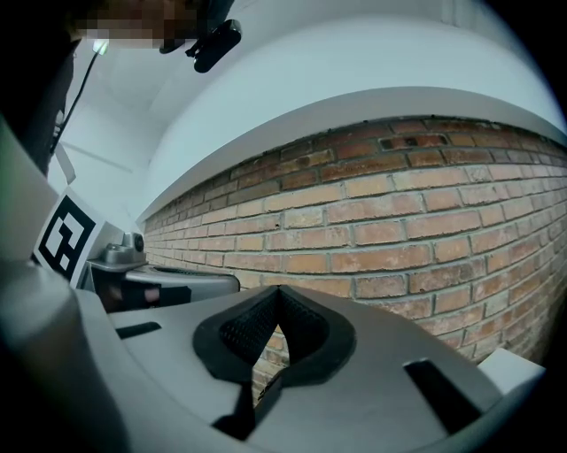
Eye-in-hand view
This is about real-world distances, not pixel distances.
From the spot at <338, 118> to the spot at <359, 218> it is 25.6 centimeters.
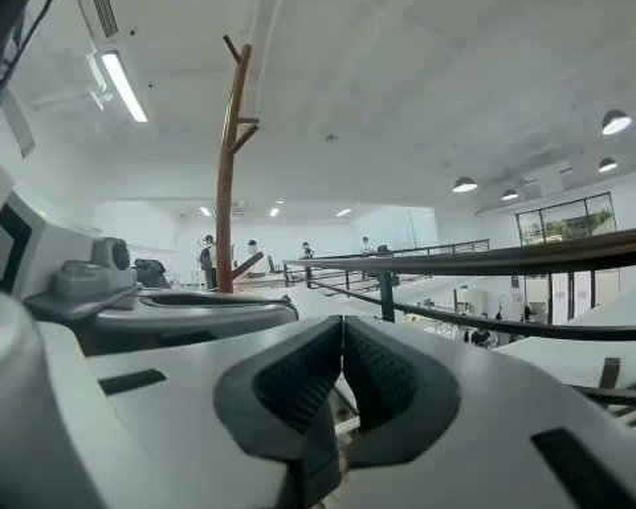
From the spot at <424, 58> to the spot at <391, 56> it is 49.4 centimeters.
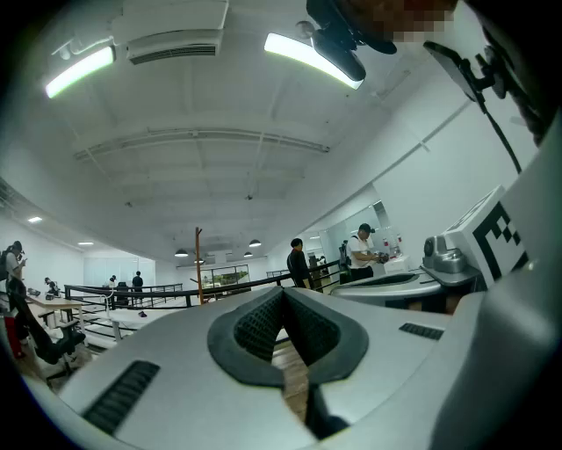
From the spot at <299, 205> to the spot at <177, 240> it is 570.9 centimeters.
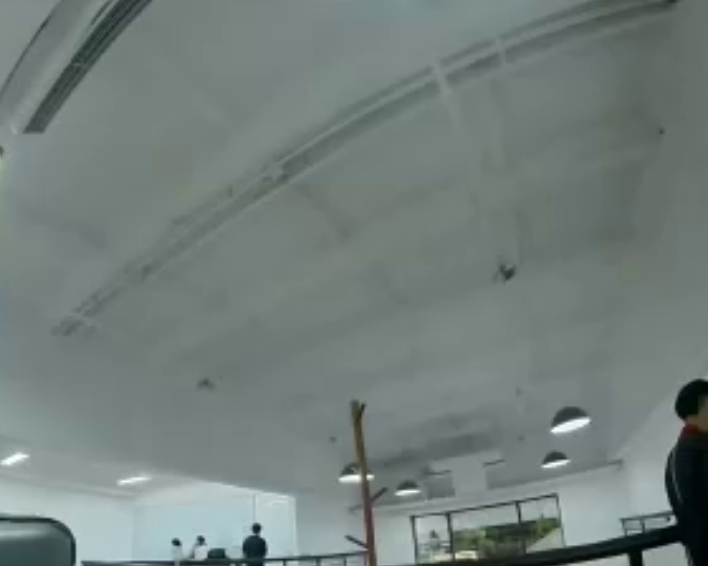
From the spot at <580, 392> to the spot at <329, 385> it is 404.4 centimeters.
